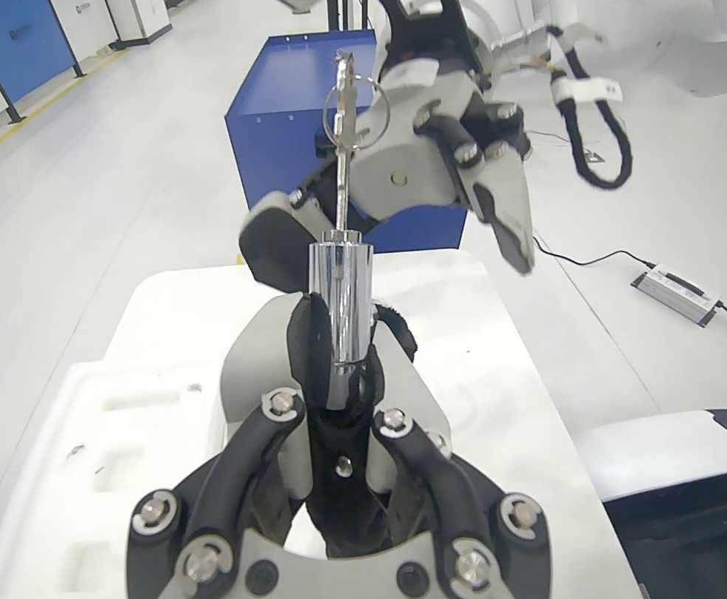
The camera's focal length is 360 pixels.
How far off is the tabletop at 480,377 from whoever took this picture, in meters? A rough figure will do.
around 0.46 m
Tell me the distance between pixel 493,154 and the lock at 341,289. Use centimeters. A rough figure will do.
around 9 cm
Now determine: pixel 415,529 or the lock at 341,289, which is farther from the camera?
the lock at 341,289
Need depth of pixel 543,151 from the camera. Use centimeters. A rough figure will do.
around 232 cm
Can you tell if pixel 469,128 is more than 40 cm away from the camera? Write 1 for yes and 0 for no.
0
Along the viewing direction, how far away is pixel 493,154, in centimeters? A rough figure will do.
around 16 cm
